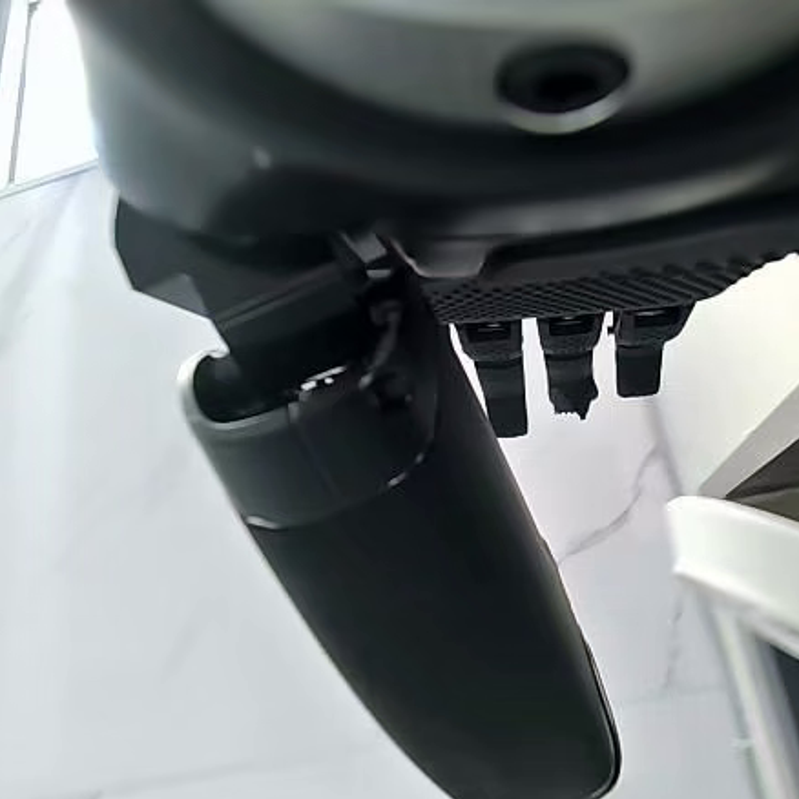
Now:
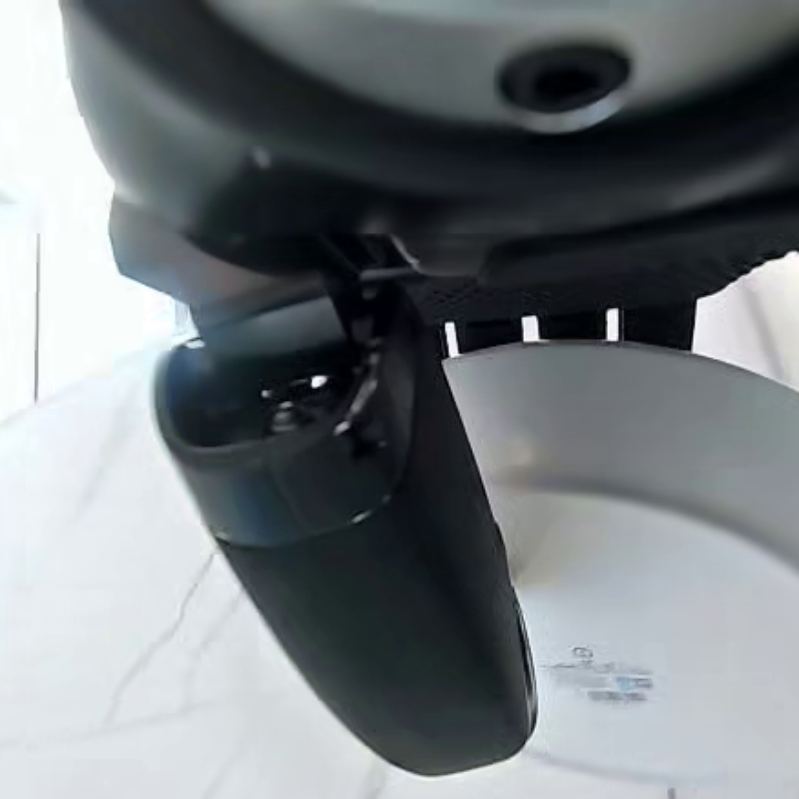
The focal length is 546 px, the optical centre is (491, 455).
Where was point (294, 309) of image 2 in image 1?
moved
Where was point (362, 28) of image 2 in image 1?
on the gripper
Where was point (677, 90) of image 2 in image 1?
on the gripper
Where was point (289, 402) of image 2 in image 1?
on the gripper
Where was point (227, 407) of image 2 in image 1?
on the gripper
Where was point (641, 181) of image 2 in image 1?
on the gripper
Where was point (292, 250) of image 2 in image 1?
on the gripper
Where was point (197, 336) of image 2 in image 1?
on the gripper
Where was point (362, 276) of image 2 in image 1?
on the gripper
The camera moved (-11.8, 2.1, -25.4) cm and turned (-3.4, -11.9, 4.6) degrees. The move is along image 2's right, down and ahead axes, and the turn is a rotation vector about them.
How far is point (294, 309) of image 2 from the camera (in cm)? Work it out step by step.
Same point in image 1: it moved, so can't triangulate
Depth by eye: about 5.5 cm
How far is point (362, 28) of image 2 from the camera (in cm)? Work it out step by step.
Same point in image 1: it moves with the camera, so can't triangulate
Depth by eye: about 4.2 cm
